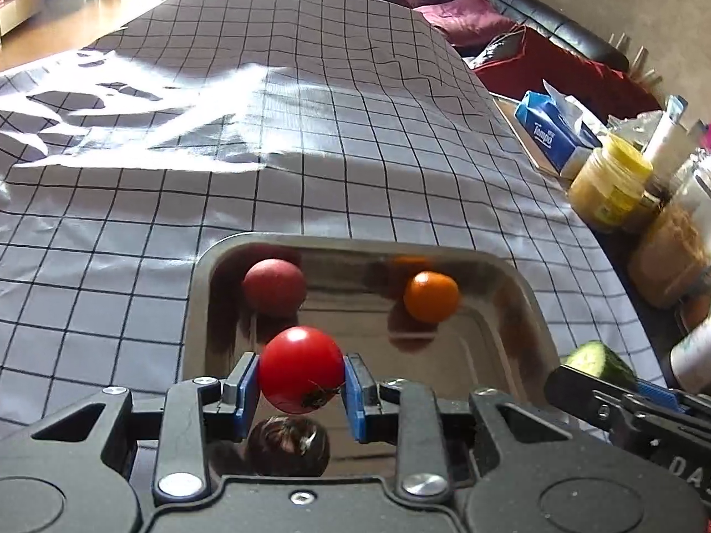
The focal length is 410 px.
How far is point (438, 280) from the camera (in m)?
0.28
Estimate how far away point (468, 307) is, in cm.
31.1
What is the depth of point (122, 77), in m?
0.47
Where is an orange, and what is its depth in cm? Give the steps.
Position in the image: (431, 296)
Endpoints: (425, 323), (438, 273)
Apparent size = sqrt((438 - 425)**2 + (323 - 273)**2) = 52 px
Physical size ~ 3.6 cm
Depth = focal length * physical size / apparent size = 410 * 3.6 / 52 = 28.4 cm
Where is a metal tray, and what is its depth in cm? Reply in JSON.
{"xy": [496, 341], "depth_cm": 29.6}
